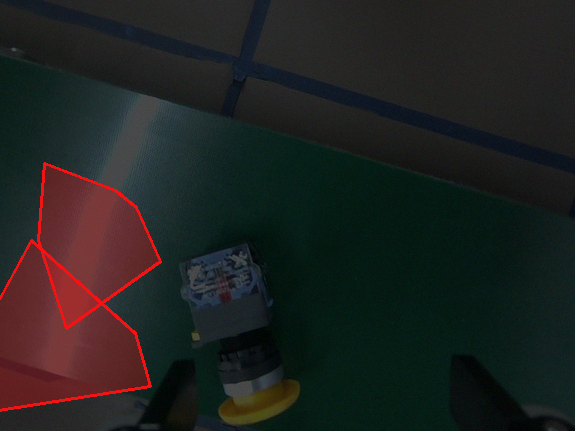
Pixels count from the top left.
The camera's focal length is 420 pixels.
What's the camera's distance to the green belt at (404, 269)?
about 21.3 cm
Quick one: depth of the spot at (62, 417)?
about 29.0 cm
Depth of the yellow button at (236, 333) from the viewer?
about 19.3 cm
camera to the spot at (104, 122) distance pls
about 20.9 cm
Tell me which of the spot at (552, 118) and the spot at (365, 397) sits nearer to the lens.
the spot at (365, 397)
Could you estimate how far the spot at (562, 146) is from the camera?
about 27.7 cm
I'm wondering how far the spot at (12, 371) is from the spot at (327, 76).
about 29.7 cm
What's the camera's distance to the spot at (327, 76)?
about 27.6 cm
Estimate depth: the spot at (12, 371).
about 28.8 cm
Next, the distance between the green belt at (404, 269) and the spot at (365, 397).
about 6.8 cm
